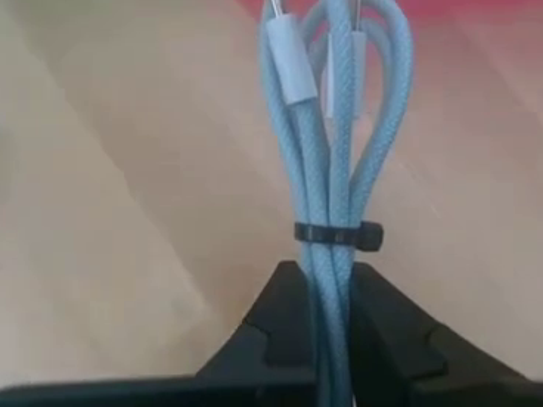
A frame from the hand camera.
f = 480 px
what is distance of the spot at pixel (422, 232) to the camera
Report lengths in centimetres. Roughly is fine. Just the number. 17
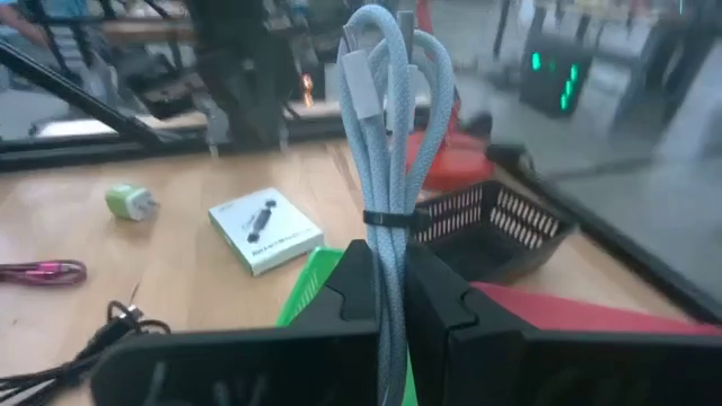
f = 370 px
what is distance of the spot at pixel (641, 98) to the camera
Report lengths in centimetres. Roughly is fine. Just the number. 305
